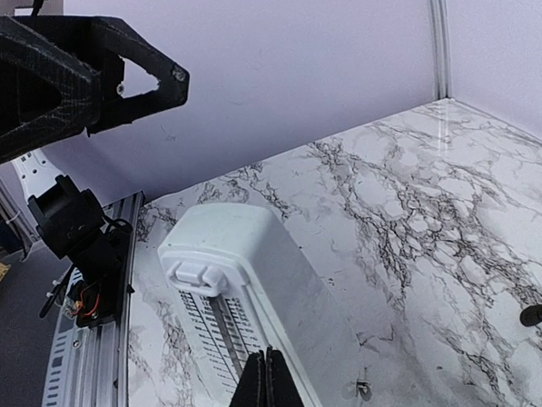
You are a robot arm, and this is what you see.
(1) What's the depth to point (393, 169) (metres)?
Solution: Estimated at 0.451 metres.
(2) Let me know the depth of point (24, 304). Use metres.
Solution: The camera is 0.393 metres from point (24, 304).
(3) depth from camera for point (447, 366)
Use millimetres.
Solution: Roughly 208 millimetres.
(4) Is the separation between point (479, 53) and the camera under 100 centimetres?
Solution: yep
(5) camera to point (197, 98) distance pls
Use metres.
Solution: I'd estimate 0.543 metres.
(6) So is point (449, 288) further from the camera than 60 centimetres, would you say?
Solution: nope
